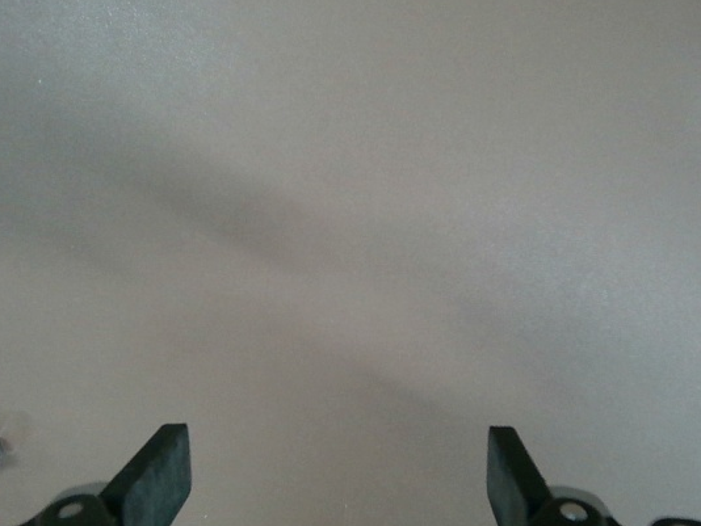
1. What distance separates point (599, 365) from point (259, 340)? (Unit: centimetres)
Close to 20.9 cm.
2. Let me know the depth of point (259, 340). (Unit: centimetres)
About 29.7 cm.
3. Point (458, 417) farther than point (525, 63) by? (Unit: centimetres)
4.3 cm more distance.
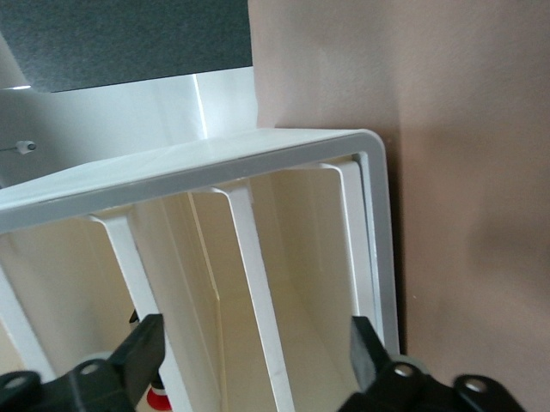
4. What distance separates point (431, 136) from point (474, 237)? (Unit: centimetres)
Close to 5.1 cm.
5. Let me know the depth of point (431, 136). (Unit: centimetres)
About 16.0 cm.
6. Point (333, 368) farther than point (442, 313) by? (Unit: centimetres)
19.7 cm more distance.
